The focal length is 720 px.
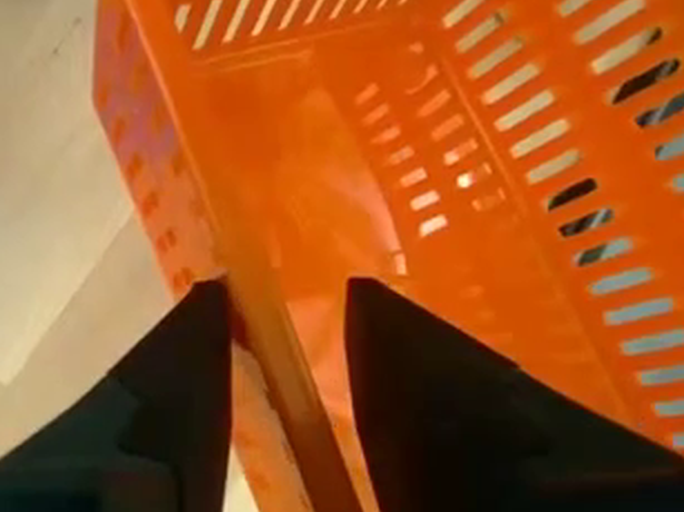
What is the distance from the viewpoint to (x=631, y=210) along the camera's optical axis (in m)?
0.199

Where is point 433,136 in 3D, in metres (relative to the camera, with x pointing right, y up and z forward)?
(0.025, 0.034, 0.211)

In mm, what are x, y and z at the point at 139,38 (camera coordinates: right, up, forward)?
(-30, 32, 100)

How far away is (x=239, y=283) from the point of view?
9.5cm

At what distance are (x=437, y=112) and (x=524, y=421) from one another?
0.499 ft

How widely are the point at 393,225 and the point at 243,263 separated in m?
0.114

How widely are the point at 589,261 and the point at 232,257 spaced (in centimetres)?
14.0

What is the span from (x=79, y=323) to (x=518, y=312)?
207 millimetres

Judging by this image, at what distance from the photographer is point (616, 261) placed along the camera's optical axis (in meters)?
0.205

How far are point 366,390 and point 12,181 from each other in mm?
248

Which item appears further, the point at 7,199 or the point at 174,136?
the point at 7,199

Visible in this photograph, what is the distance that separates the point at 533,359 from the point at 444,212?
46 millimetres

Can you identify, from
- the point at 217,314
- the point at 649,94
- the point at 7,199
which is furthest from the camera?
the point at 7,199

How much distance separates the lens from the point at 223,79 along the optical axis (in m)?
0.184

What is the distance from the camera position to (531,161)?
8.24 inches

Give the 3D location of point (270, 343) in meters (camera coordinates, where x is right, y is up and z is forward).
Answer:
(-0.010, -0.011, 0.094)

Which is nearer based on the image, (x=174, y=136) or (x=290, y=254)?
(x=174, y=136)

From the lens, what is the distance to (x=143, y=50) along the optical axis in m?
0.100

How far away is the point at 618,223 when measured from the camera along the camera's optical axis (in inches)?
7.95

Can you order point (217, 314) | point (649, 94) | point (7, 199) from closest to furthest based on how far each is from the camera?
point (217, 314) < point (649, 94) < point (7, 199)

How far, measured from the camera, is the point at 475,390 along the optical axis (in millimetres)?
76

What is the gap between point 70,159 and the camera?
305 millimetres

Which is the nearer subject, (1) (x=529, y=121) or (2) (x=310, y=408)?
(2) (x=310, y=408)
